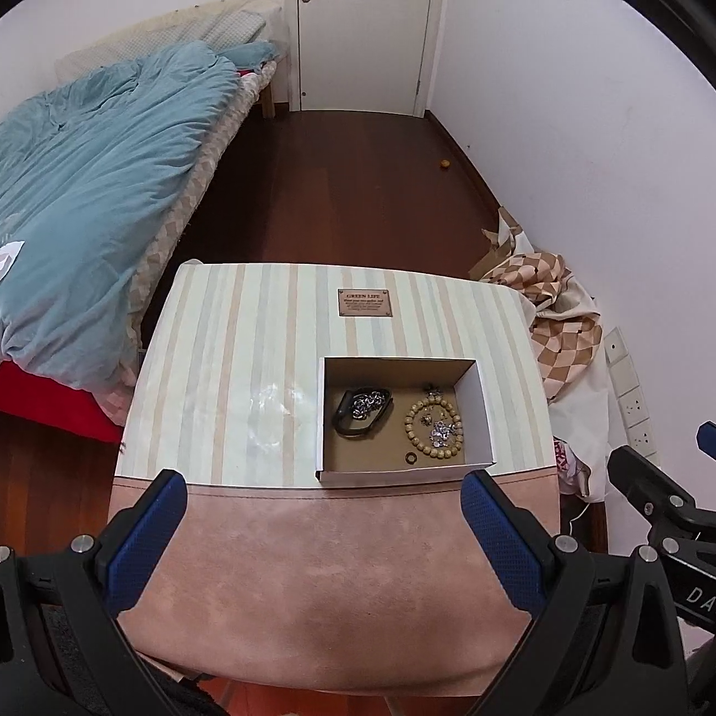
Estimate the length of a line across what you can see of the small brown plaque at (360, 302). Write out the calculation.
Actual span ~ 7.5 cm
Opposite edges: (338, 302), (390, 302)
Span in pixels = 390 - 338 = 52 px
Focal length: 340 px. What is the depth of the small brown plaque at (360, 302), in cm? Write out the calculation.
Depth = focal length * actual span / span in pixels = 340 * 7.5 / 52 = 49.0 cm
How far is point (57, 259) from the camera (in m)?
0.338
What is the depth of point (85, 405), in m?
0.486
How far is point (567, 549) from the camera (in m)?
0.061
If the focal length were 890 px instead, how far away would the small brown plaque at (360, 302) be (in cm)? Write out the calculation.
Depth = focal length * actual span / span in pixels = 890 * 7.5 / 52 = 128.4 cm
